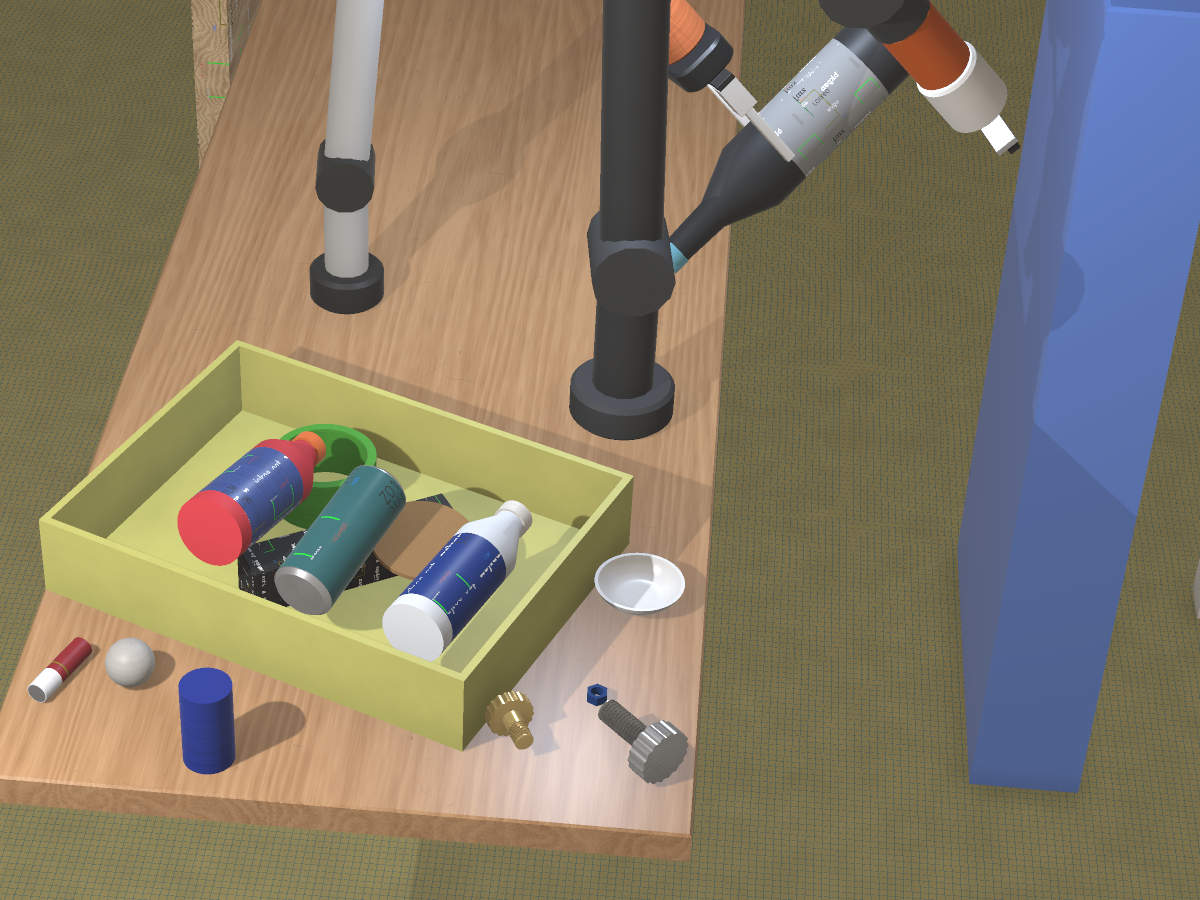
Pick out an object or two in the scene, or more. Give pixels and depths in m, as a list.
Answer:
- nut (596, 694): 2.208 m
- ball (130, 662): 2.164 m

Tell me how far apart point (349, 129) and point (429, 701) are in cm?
63.1

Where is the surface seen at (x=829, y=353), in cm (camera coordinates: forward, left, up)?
(420.9, -35.6, 15.0)

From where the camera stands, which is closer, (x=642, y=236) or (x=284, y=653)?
(x=284, y=653)

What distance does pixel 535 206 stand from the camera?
279.6cm

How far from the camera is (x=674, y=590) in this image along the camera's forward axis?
90.58 inches

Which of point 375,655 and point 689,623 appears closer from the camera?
point 375,655

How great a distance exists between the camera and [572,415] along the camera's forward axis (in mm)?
2501

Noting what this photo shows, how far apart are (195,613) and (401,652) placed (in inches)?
7.62

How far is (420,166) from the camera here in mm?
2848

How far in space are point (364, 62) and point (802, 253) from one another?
6.676 ft

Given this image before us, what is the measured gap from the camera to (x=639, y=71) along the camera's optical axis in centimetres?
227.0

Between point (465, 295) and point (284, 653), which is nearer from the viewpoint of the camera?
point (284, 653)

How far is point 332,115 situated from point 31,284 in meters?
1.861

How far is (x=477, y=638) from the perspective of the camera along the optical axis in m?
2.252

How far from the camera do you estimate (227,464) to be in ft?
7.950

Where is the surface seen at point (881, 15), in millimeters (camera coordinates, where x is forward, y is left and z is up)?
(2187, -227, 350)

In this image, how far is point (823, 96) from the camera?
2.532m
